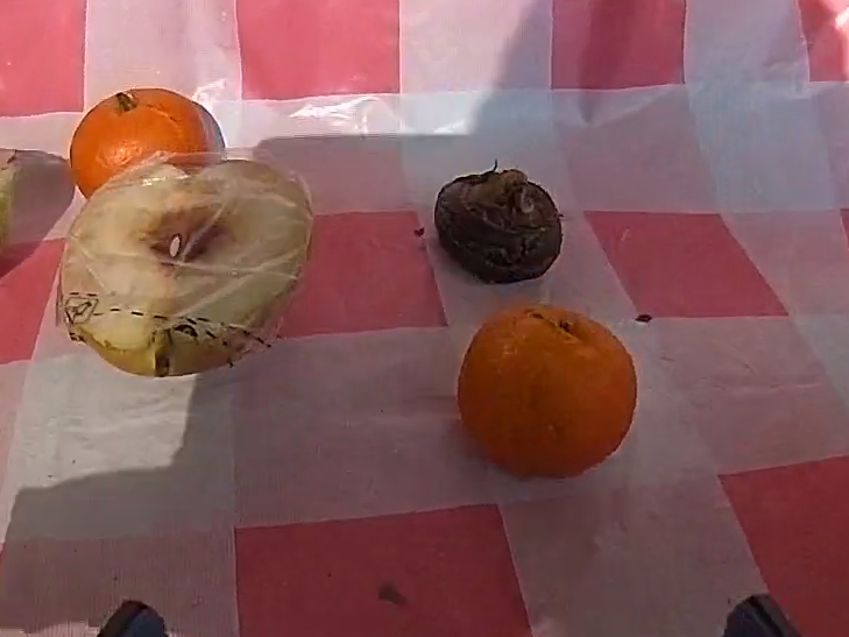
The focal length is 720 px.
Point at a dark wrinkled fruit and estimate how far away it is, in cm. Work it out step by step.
Location: (497, 226)
Edge pixels: (438, 242), (559, 212)
Span in the image = √((559 - 438)² + (242 - 212)²) = 125 px
True span ≈ 3.6 cm
Distance = focal length × true span / span in the image = 720 × 3.6 / 125 = 20.7 cm
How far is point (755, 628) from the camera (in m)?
0.091
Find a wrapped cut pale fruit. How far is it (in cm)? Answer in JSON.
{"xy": [186, 270], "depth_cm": 15.1}
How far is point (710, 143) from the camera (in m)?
0.253
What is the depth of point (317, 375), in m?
0.175
